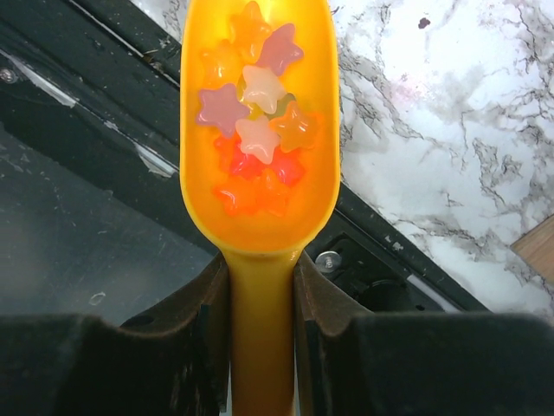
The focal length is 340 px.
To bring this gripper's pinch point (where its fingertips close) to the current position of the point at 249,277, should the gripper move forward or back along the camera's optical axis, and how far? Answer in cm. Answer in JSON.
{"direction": "back", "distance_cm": 3.4}

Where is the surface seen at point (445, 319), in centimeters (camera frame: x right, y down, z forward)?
(1.6, 1.1, 3.4)

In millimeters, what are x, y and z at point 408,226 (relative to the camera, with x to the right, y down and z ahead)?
(140, 18, 370)

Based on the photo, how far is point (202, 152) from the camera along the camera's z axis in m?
0.13

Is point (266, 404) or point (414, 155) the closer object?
point (266, 404)

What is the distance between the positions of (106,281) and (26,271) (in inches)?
3.28

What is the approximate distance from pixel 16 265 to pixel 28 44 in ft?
0.76

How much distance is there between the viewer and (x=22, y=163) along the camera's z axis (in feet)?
1.00

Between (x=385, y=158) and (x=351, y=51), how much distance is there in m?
0.10

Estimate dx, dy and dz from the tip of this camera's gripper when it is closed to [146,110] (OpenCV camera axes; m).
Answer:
(-0.109, -0.106, 0.142)

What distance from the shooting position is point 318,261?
0.38m

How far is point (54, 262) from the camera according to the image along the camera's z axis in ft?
1.19

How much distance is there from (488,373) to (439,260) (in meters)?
0.41

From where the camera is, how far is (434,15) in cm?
26.5

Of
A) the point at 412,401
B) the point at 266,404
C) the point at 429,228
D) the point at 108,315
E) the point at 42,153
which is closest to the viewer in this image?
the point at 412,401

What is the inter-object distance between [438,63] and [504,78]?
6.4 centimetres

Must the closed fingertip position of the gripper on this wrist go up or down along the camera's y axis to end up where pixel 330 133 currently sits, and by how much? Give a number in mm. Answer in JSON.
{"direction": "up", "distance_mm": 49}

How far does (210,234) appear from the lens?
11.7 cm

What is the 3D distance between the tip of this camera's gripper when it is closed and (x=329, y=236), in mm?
232

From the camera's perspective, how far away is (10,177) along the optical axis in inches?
12.20

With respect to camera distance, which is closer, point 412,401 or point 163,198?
point 412,401

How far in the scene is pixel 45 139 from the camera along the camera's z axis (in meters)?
0.29

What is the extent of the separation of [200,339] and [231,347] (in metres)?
0.05

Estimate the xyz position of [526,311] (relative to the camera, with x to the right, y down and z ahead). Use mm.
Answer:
(334, 137, 454)

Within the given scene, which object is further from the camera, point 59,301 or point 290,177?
point 59,301

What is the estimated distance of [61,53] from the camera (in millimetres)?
264

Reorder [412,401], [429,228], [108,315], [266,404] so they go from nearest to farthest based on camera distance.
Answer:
1. [412,401]
2. [266,404]
3. [429,228]
4. [108,315]
